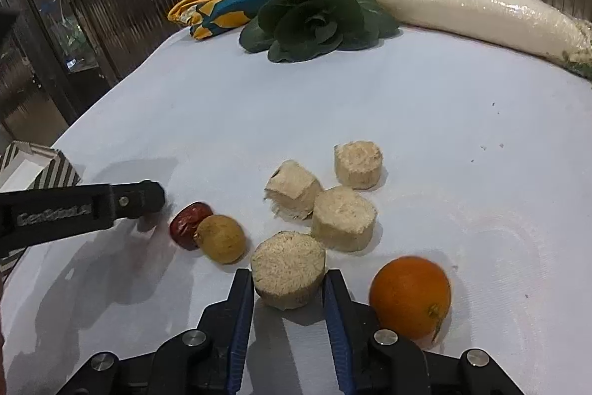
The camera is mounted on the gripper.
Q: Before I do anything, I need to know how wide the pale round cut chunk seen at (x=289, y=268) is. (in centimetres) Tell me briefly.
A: Probably around 2.9 cm.
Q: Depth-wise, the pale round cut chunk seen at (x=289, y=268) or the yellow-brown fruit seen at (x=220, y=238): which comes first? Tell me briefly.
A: The pale round cut chunk, I think.
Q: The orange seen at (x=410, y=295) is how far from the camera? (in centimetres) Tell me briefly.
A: The depth is 9.7 cm.
